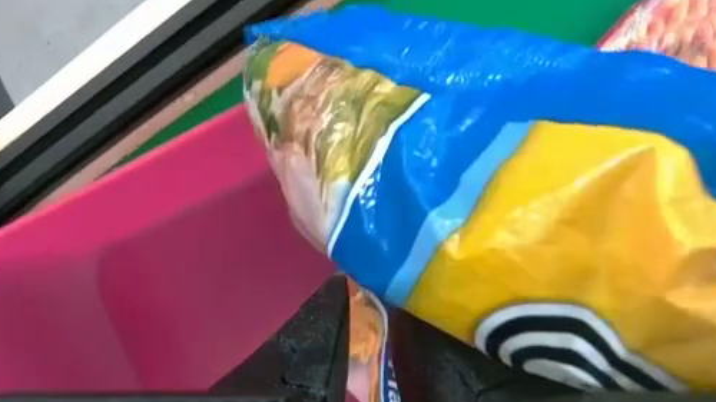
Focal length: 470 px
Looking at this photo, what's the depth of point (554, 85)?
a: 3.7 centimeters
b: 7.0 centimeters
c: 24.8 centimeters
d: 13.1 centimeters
b: 7.0 centimeters
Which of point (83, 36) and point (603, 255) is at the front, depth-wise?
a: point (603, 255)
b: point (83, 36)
a: point (603, 255)
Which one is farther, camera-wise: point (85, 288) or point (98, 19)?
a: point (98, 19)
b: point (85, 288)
a: point (98, 19)
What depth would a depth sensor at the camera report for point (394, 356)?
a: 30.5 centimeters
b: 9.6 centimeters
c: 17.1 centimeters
b: 9.6 centimeters
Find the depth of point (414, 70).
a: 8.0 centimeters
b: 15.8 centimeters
a: 8.0 centimeters
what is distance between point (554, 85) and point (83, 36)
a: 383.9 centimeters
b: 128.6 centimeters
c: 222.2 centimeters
b: 128.6 centimeters
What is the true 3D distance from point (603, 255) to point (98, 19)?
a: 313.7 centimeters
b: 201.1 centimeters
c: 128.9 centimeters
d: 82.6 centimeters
c: 128.9 centimeters
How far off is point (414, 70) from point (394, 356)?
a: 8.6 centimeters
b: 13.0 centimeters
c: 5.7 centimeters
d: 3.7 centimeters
c: 5.7 centimeters
